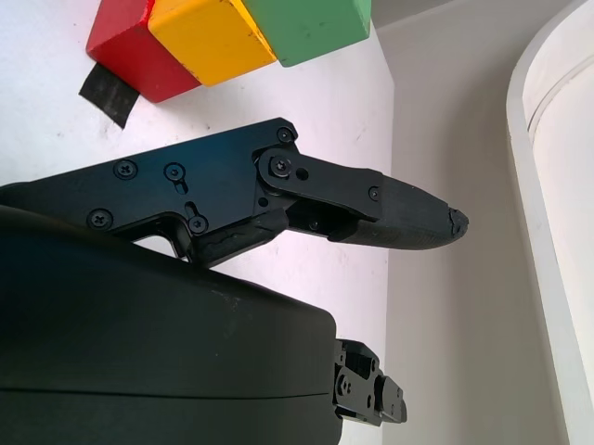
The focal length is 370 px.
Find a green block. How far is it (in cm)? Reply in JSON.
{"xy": [310, 24], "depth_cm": 18.1}
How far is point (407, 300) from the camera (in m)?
0.70
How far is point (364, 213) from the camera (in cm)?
8.9
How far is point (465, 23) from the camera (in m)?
0.91
